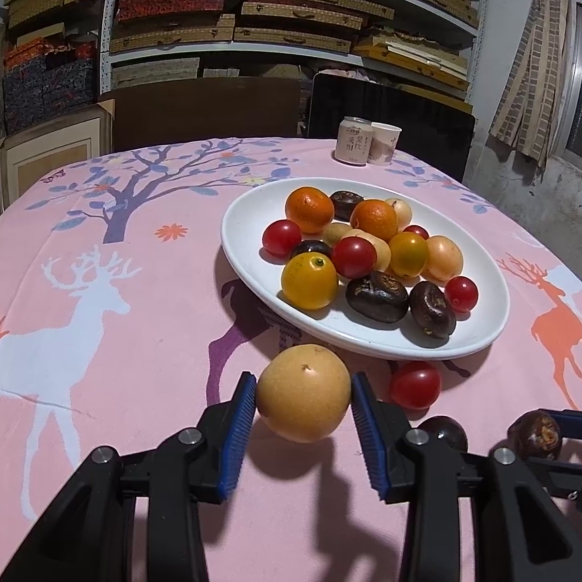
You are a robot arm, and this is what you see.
Prompt: If the arm adds an item to the left end of the row formed by the red tomato at (416, 385) and the yellow round fruit at (302, 391), which one does it go next to, the red tomato at (416, 385) or the yellow round fruit at (302, 391)?
Response: The yellow round fruit

Prompt: Swinging the camera left or right: which one points it more away from the red tomato at (416, 385)?
Response: Left

Prompt: If both were identical tools, which would look smaller to this wrist camera, the red tomato at (416, 385) or the yellow round fruit at (302, 391)?
Response: The red tomato

Prompt: In the picture, is moving to the plate at (480, 269) from the centre a move away from or towards the left edge?
Response: Away from

Prompt: When rendering a z-buffer whose values increase with distance from the camera, which has the larger value, the red tomato at (416, 385) or the yellow round fruit at (302, 391)?
Response: The red tomato

